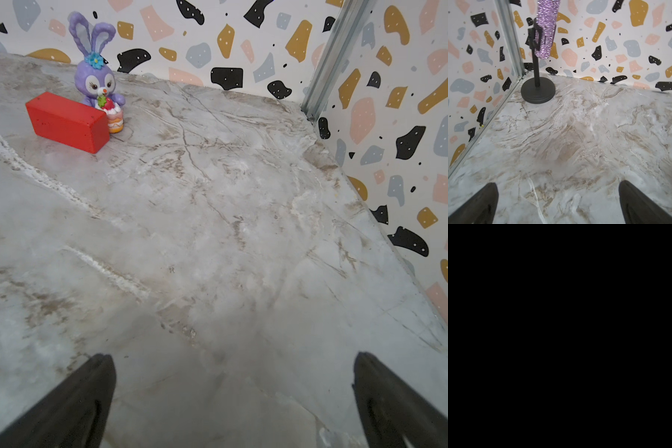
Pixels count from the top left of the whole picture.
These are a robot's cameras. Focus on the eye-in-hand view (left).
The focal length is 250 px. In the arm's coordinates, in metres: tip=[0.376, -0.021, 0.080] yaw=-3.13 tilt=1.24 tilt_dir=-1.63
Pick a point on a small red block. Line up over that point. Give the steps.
Small red block: at (66, 122)
Where the gripper would land: (209, 405)
Gap right in the image ~ -0.148 m
Gap up in the image ~ 0.183 m
Image right, in the arm's axes = (cos(yaw), sin(yaw)) = (cos(-3.13), sin(-3.13)) = (-1.000, -0.012)
Image up, in the arm's axes = (-sin(yaw), cos(yaw)) = (0.012, -1.000)
Move = gap right * image right + gap up * image up = -0.148 * (-1.000, -0.012) + 0.183 * (0.012, -1.000) = (0.150, -0.181) m
Target = tip + move = (0.376, -0.021) + (0.150, -0.181) = (0.526, -0.202) m
Length of the move = sqrt(0.150**2 + (-0.181)**2) = 0.235 m
Lined up before moving (within 0.02 m)? 0.235 >= 0.02, so no
